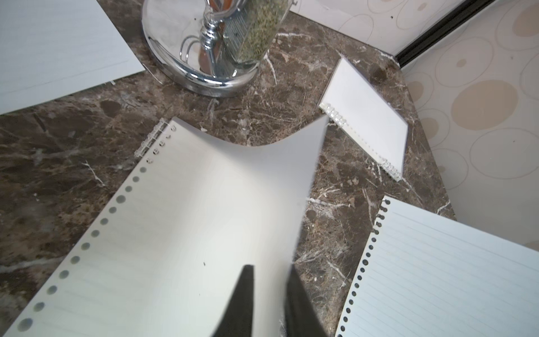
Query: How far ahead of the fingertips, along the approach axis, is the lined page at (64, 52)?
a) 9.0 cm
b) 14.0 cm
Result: b
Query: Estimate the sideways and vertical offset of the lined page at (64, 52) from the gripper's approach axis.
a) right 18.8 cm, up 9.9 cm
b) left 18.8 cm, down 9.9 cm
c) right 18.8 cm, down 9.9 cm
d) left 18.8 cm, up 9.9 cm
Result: d
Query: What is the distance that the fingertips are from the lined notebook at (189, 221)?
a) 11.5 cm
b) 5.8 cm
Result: a
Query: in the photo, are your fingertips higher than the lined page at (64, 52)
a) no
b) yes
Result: a
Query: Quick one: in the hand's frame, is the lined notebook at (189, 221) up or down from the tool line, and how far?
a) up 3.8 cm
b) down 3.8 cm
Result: b
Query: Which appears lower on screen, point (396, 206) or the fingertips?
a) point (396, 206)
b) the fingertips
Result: b
